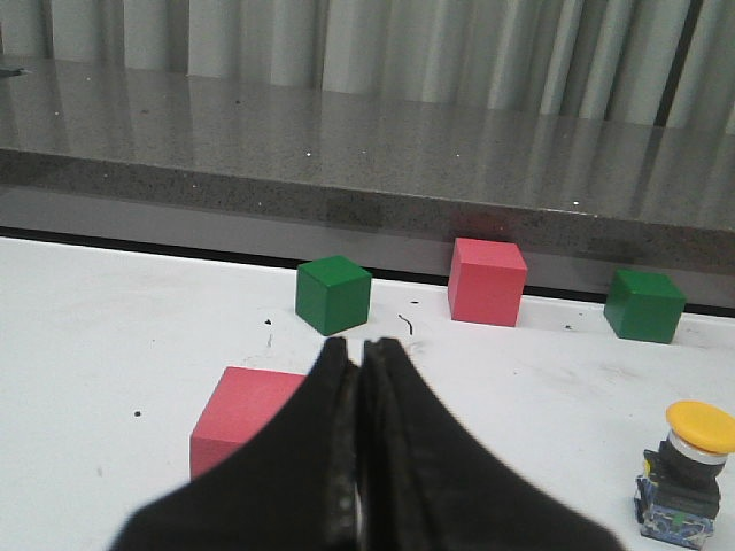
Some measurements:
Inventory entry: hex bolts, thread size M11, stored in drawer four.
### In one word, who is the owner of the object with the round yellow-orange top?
Unknown

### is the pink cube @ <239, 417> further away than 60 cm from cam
no

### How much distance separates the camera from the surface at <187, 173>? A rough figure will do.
56 cm

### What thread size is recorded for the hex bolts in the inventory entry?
Thread size M11

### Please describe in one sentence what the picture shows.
A dark gripper extends over a white surface holding red and green blocks and a small dark object with a yellow-orange top, with a speckled grey slab behind them.

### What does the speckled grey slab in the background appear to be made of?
It appears to be made of stone, such as granite.

